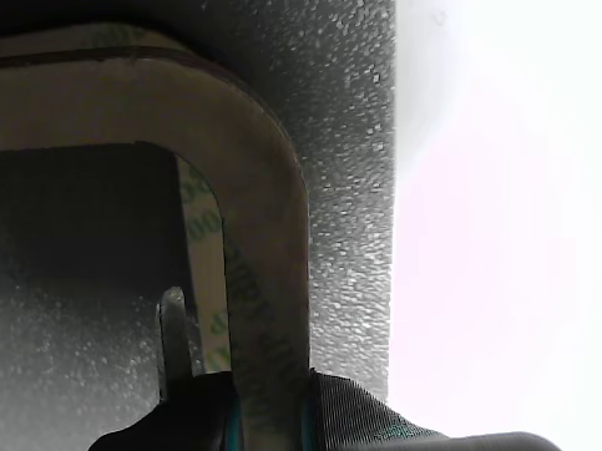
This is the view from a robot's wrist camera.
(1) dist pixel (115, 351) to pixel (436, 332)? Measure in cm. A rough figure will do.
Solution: 6 centimetres.
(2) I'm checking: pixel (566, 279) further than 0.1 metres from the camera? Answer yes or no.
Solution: Yes.
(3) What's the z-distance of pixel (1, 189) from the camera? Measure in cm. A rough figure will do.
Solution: 13 centimetres.
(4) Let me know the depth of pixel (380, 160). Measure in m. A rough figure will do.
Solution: 0.13 metres.
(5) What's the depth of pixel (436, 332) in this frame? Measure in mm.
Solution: 150 millimetres.
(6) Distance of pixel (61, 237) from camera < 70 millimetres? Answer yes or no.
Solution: No.
